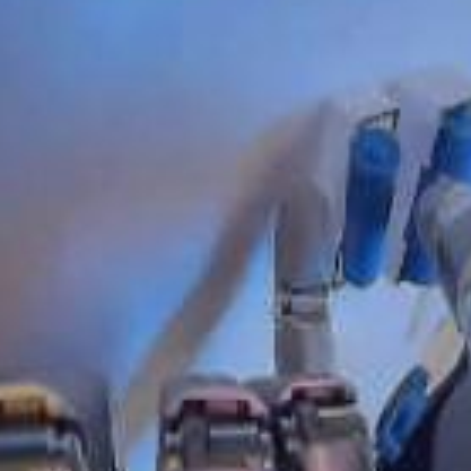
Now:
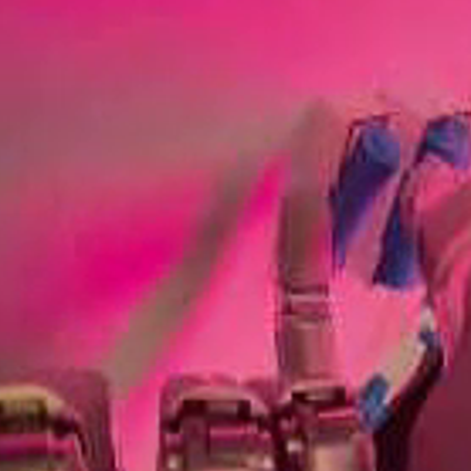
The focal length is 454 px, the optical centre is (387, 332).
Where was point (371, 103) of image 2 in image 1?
[378, 99]
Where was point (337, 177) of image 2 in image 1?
[346, 177]
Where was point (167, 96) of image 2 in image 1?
[164, 119]
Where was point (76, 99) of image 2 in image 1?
[69, 137]
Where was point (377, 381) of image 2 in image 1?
[416, 373]
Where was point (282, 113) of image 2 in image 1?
[289, 119]
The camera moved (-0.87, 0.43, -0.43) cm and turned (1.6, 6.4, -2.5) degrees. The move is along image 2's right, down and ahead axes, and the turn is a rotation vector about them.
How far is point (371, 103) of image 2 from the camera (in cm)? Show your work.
Match in image 1: (378, 99)
Lens distortion: too large to triangulate
Depth ≈ 14.3 cm
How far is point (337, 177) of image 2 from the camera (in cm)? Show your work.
Match in image 1: (346, 177)
Lens distortion: too large to triangulate
Depth ≈ 14.0 cm
